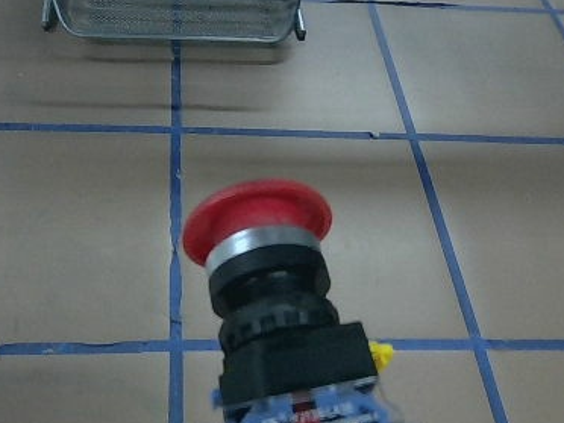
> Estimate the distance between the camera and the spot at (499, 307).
59.2 centimetres
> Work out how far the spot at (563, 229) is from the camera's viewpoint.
65.9 centimetres
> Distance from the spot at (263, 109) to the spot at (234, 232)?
54.8 centimetres
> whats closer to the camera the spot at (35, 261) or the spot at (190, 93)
the spot at (35, 261)
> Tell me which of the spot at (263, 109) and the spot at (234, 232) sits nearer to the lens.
the spot at (234, 232)
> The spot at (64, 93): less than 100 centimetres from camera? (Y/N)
Y
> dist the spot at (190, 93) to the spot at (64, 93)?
12.6 centimetres
